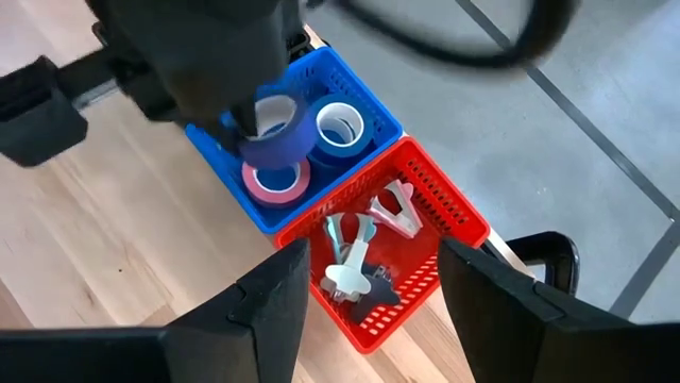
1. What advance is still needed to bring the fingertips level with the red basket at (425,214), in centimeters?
Roughly 21.5 cm.
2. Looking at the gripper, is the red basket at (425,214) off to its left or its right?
Right.
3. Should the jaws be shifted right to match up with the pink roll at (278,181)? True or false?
False.
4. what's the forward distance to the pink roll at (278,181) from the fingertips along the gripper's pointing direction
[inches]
Roughly 8.4 in.
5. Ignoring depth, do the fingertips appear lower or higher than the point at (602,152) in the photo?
Lower.
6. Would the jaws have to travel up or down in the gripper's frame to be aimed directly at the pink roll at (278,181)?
Down.
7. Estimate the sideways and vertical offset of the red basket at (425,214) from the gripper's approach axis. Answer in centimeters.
6.7 cm to the right, 8.3 cm down.
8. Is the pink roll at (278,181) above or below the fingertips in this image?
Above.
